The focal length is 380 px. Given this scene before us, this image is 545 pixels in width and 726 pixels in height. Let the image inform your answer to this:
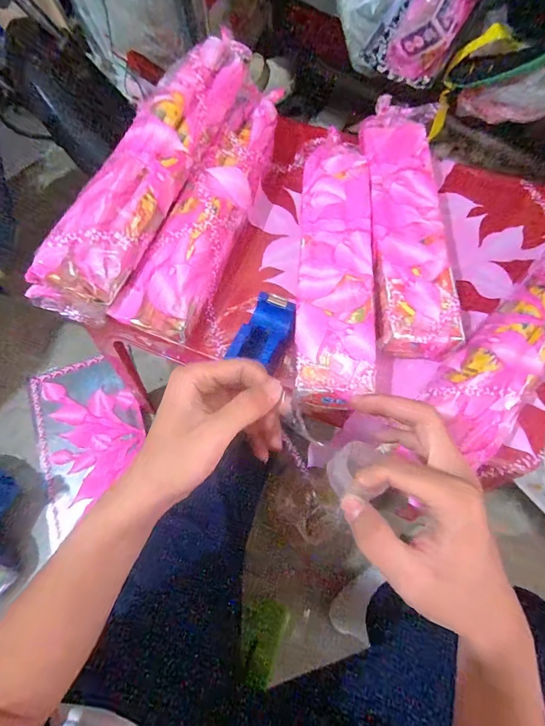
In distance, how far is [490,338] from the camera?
41.6 centimetres

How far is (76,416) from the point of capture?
94.8cm

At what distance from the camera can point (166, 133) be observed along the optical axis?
1.485 ft

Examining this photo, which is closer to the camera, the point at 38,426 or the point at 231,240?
the point at 231,240

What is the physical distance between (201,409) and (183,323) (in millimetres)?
204

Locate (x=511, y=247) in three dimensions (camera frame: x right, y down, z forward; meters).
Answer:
(0.328, -0.159, 0.527)

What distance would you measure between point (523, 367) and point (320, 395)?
0.681ft

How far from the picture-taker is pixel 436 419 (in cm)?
25.8

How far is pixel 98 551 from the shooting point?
272 mm

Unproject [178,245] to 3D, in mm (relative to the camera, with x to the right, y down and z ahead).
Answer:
(-113, -141, 460)

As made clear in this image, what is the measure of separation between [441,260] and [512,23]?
394 mm

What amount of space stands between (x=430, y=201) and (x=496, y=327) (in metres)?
0.19

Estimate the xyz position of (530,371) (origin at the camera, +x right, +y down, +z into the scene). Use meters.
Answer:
(0.264, 0.008, 0.392)

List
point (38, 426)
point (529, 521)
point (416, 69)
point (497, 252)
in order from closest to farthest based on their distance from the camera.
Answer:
1. point (497, 252)
2. point (416, 69)
3. point (529, 521)
4. point (38, 426)

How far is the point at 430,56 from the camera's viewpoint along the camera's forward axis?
1.837ft

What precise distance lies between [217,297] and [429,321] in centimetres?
26.1

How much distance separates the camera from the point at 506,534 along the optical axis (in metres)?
0.84

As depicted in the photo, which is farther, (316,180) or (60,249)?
(316,180)

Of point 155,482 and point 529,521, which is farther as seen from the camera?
point 529,521

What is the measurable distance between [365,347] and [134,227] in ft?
0.96

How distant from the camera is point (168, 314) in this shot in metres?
0.44

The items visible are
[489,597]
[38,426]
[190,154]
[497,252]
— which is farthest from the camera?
[38,426]

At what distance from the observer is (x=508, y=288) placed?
490 millimetres
